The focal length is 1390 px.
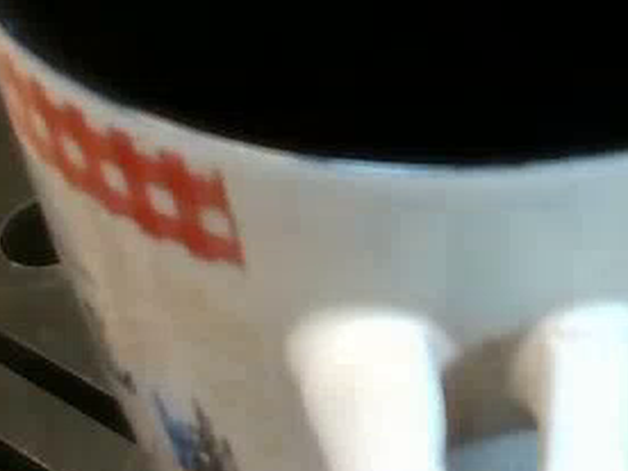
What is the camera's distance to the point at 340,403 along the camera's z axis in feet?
0.307

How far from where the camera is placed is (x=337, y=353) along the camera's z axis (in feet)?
0.314

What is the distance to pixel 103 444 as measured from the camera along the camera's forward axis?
0.224 meters

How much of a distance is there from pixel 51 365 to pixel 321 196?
0.157m

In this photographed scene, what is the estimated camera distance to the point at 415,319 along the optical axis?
0.317 feet

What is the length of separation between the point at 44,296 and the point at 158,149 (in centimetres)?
16.2

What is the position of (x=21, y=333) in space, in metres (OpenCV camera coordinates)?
(-0.049, 0.017, 0.246)

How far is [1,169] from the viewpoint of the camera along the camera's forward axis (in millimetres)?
282

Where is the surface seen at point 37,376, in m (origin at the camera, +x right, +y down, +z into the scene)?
(-0.046, 0.024, 0.239)

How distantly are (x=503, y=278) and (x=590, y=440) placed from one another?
0.49 inches

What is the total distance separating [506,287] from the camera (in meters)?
0.095

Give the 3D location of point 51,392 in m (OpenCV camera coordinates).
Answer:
(-0.043, 0.026, 0.235)

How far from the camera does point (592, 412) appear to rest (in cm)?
9.3

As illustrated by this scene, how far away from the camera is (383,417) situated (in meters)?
0.092

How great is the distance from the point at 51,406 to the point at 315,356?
0.468 feet

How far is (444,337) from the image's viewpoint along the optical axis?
0.319ft
